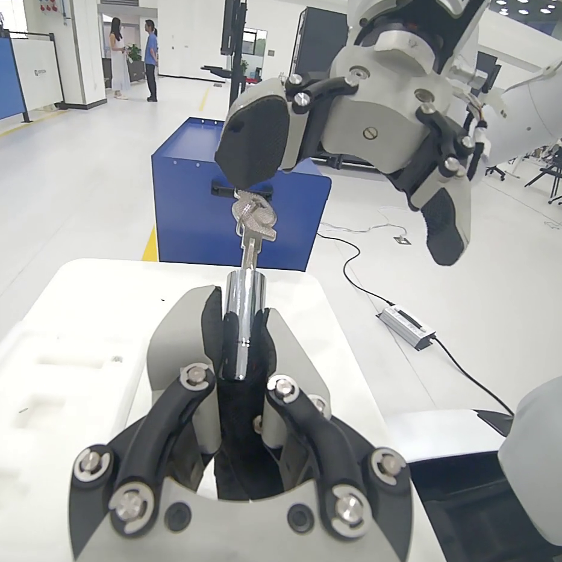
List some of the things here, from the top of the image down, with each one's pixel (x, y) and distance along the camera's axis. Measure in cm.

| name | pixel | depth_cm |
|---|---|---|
| white partition panel | [35, 59] | 396.2 |
| green potted plant | [136, 66] | 576.1 |
| blue metal cabinet | [194, 224] | 70.8 |
| silver power adapter | [410, 328] | 147.3 |

